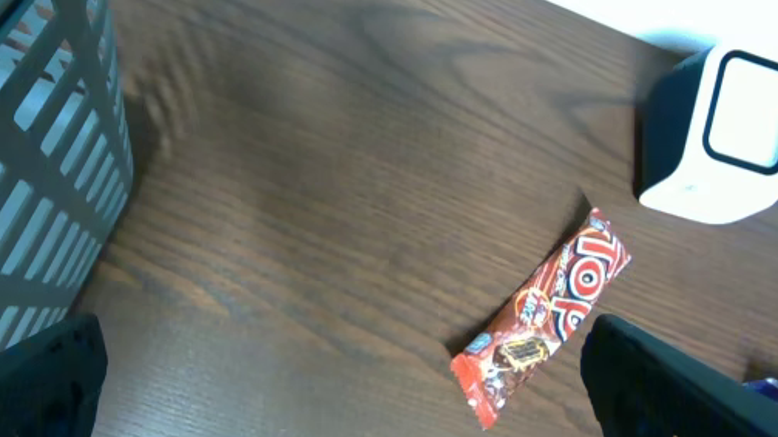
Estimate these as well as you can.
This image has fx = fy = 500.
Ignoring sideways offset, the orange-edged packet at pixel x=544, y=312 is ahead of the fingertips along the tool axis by 19.8 centimetres.
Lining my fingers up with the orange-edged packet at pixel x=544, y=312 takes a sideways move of 14.1 centimetres to the right.
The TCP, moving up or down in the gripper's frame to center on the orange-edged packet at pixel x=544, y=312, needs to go 17.4 centimetres down.
